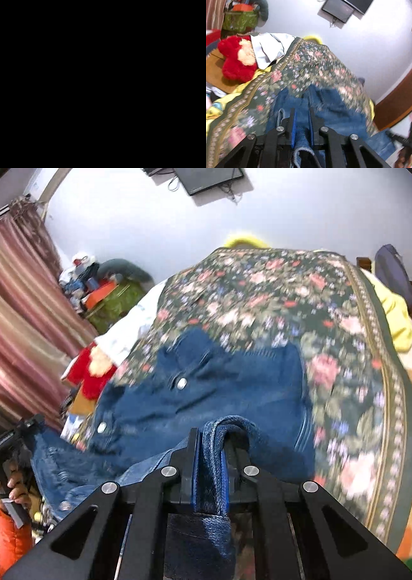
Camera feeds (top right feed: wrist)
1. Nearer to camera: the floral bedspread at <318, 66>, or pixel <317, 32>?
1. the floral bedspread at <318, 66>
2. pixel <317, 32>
1. the floral bedspread at <318, 66>
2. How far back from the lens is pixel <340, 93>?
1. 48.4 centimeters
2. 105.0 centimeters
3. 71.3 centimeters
1. 48.4 centimeters
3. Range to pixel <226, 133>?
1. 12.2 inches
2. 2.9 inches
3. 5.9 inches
3. 5.9 inches
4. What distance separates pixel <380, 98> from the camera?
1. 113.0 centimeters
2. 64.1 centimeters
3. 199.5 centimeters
3. 199.5 centimeters
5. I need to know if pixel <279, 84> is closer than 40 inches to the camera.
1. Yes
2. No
1. Yes
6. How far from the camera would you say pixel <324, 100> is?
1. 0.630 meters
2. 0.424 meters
2. 0.424 meters
